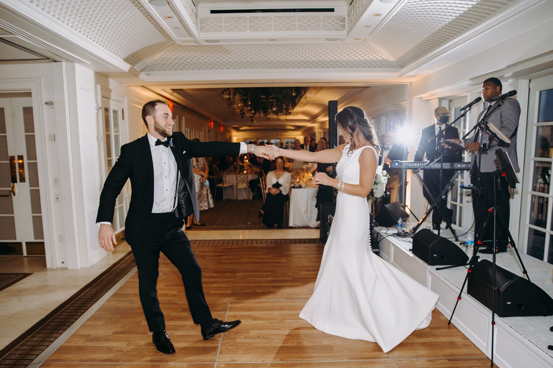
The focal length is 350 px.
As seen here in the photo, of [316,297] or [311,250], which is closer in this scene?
[316,297]

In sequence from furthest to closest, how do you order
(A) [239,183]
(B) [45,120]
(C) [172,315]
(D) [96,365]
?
1. (A) [239,183]
2. (B) [45,120]
3. (C) [172,315]
4. (D) [96,365]

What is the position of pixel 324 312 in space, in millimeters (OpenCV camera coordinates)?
(399, 1064, 2871)

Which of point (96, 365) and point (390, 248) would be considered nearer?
point (96, 365)

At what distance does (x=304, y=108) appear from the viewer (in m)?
15.0

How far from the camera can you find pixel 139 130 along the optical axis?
7027 mm

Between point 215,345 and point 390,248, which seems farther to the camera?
point 390,248

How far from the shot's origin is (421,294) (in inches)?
112

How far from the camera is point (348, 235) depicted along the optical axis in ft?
9.05

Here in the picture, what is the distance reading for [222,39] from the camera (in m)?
4.51

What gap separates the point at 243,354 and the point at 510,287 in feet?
6.54

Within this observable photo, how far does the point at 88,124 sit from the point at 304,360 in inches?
161

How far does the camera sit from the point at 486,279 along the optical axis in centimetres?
262

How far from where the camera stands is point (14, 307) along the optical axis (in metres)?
3.48

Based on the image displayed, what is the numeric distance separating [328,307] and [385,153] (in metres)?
4.36

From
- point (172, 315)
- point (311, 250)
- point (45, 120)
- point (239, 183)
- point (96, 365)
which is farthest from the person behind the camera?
point (239, 183)

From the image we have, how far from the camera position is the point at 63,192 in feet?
14.8

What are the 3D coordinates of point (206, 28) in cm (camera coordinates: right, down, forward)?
(-90, -199, 445)

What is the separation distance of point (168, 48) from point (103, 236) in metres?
3.80

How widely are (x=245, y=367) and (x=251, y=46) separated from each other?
4.31 meters

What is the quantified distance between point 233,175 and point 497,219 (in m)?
7.63

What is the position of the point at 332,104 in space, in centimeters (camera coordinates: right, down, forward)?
(82, -116, 508)

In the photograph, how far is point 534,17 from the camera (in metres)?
3.12
